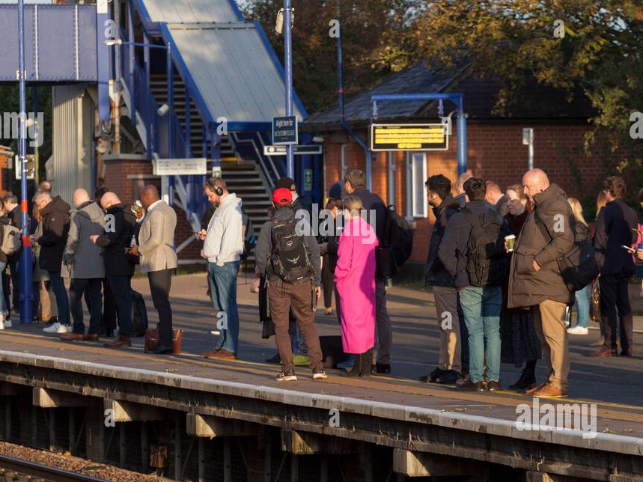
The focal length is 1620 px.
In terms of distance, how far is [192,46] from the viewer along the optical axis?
1657 inches

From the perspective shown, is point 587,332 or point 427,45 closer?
point 587,332

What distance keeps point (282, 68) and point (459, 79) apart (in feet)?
38.1

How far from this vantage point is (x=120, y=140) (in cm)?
4474

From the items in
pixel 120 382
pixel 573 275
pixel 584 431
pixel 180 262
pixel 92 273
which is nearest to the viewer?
pixel 584 431

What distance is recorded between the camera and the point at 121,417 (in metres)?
16.2

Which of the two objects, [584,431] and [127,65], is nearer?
[584,431]

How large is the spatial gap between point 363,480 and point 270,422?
3.08 ft

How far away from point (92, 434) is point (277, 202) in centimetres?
425

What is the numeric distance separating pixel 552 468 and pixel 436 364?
6.37m

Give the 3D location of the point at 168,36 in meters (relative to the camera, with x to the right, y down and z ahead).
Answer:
(-3.92, -5.23, 41.44)

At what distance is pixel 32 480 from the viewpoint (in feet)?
51.2

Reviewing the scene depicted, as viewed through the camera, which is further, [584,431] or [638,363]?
[638,363]

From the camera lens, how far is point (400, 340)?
69.6ft

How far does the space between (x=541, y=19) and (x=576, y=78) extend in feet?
14.2

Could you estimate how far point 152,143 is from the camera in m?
42.6

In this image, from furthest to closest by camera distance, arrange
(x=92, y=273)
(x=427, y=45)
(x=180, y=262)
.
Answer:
(x=180, y=262), (x=427, y=45), (x=92, y=273)

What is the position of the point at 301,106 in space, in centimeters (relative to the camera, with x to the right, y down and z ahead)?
(-51, -339, 4092)

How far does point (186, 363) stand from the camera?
1689 centimetres

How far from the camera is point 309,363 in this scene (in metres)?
16.0

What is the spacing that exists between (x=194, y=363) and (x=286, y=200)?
2.48 metres

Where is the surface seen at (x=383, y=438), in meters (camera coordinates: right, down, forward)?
(0.49, 1.55, 12.66)

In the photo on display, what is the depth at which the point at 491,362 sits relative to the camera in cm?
1438
